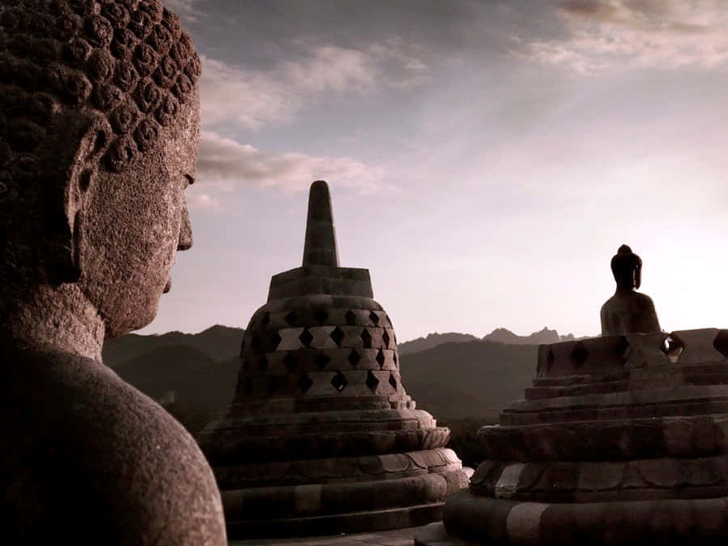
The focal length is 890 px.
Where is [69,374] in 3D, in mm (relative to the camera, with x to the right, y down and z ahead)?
(-614, 211, 1888)

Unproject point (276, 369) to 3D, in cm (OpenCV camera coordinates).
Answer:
(-107, 118, 1099)

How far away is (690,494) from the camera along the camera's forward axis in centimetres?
606

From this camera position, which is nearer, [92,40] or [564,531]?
[92,40]

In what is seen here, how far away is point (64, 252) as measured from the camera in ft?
6.69

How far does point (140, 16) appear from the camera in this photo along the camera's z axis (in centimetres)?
221

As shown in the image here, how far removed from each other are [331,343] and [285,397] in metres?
0.87

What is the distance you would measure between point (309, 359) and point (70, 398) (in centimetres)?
918

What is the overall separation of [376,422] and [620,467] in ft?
15.3

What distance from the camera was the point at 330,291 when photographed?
11471mm

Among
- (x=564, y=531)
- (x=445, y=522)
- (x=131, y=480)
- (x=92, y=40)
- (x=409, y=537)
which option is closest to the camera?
(x=131, y=480)

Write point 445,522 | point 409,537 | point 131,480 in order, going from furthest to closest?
point 409,537 → point 445,522 → point 131,480

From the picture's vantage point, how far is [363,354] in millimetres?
11161

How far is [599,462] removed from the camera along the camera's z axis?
6434 mm

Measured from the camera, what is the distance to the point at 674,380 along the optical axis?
21.9 feet

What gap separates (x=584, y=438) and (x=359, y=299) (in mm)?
5403

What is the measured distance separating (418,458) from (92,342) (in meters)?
8.86

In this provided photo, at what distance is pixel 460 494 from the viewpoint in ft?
24.2

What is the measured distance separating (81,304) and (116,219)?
0.22 m

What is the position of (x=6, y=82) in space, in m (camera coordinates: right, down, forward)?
(-0.81, -0.43, 2.02)

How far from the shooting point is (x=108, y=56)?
2.13 meters

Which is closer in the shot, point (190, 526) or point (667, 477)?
point (190, 526)

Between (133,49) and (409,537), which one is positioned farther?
(409,537)
